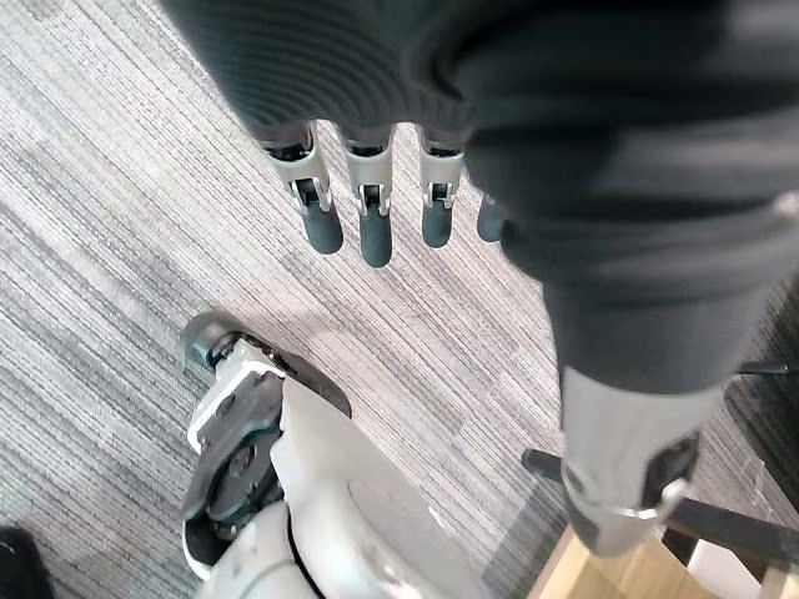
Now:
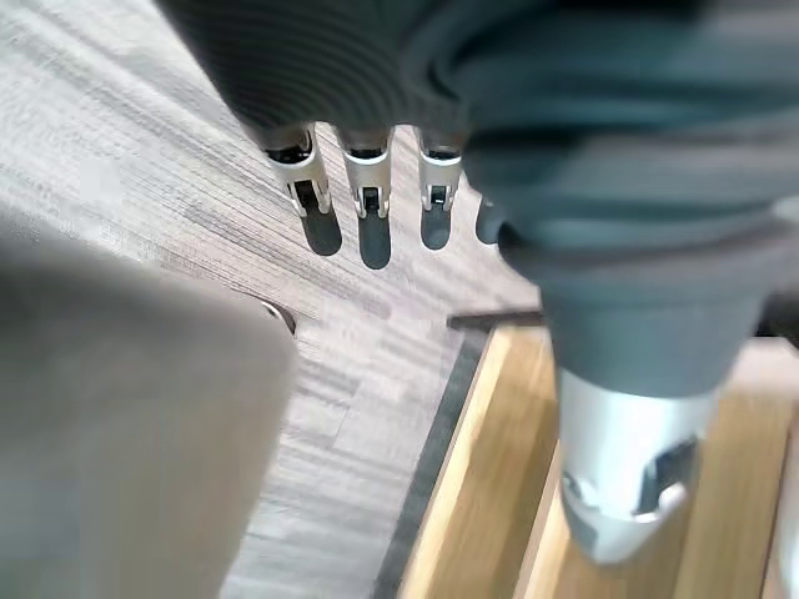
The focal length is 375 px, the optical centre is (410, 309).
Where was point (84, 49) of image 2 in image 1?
hidden
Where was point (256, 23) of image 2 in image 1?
on the gripper
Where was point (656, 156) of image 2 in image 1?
moved
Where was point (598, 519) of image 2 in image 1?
on the gripper
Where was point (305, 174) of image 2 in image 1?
on the gripper
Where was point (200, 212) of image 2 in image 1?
[294, 254]
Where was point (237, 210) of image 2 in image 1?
[333, 263]
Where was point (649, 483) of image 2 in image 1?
on the gripper
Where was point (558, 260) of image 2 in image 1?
on the gripper
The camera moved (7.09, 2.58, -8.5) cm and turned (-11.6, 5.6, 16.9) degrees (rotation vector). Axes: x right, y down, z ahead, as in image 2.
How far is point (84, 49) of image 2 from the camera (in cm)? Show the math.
In image 1: hidden, so can't triangulate
Estimated depth ≈ 41.2 cm
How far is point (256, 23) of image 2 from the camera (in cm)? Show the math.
In image 1: it moves with the camera, so can't triangulate
Estimated depth ≈ 5.6 cm
